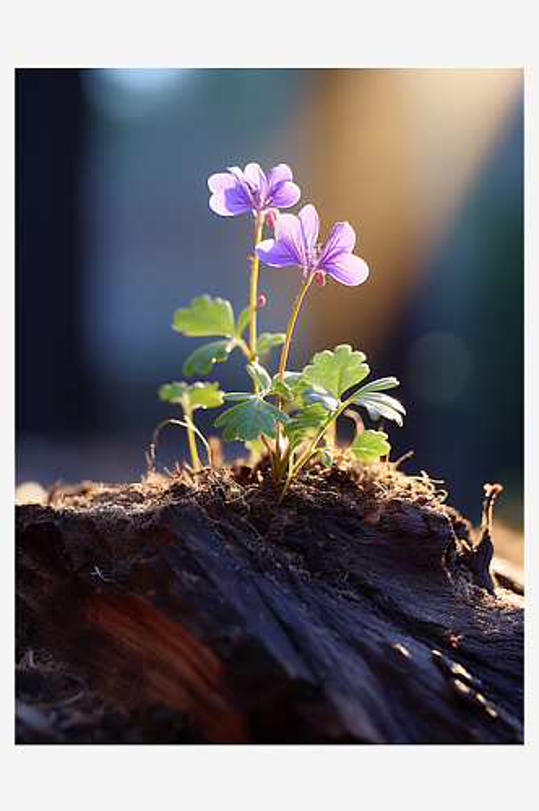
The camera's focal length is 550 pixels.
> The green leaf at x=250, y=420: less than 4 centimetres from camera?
No.
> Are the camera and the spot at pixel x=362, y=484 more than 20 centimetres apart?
No.
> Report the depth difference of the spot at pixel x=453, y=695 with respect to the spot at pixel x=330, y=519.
-2.4 centimetres.
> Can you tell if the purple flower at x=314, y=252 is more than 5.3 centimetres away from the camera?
Yes.
